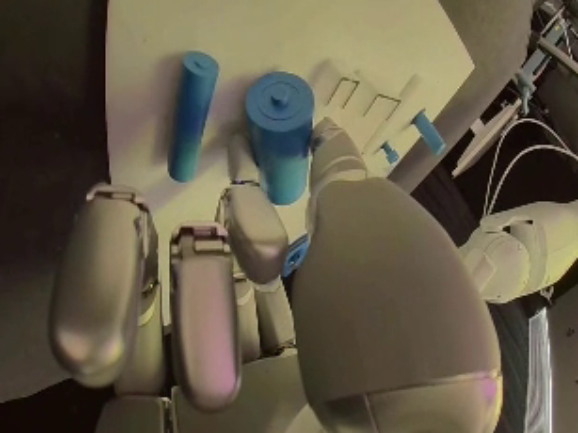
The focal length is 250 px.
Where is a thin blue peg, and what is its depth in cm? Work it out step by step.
Location: (191, 112)
Endpoints: (182, 182), (201, 53)
Span in pixels = √((201 - 182)² + (182 - 53)²) = 130 px
Physical span ≈ 5.0 cm
Depth = focal length × physical span / span in pixels = 250 × 5.0 / 130 = 9.6 cm
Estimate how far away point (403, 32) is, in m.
0.15
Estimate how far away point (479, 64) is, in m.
0.29
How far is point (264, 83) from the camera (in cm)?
11.4
